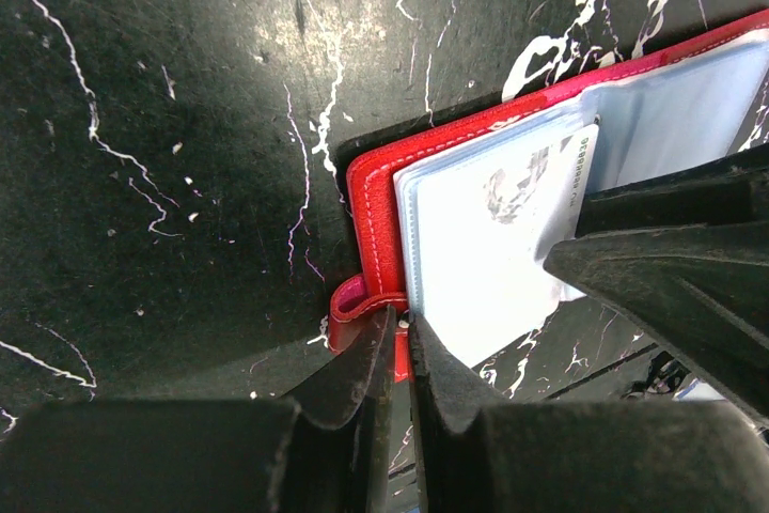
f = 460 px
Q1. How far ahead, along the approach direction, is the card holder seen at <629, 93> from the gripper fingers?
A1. approximately 40 millimeters

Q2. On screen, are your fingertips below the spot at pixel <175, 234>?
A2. yep

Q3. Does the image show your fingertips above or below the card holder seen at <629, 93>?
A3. below

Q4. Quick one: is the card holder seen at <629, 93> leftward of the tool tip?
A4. nope

